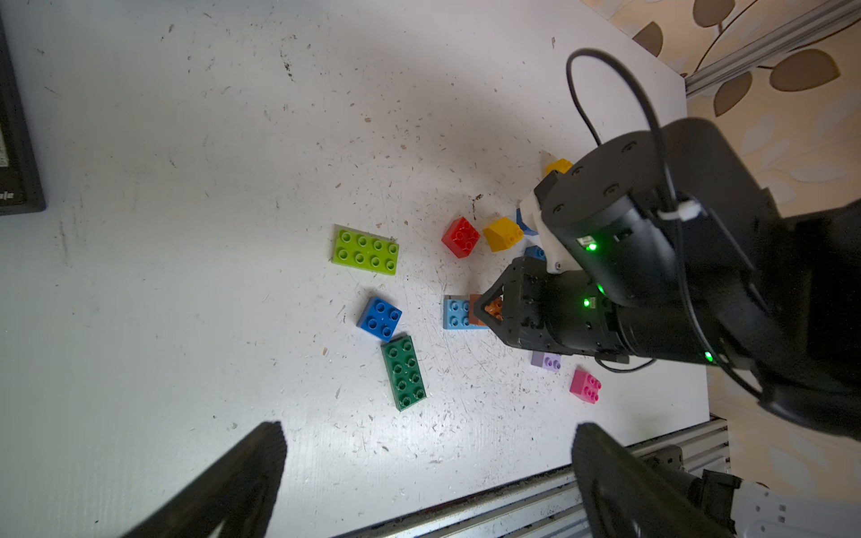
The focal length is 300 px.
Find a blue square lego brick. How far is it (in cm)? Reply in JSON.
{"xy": [381, 316], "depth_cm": 28.9}
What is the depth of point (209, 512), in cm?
6.5
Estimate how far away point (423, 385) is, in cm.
31.3
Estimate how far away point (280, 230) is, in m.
0.27
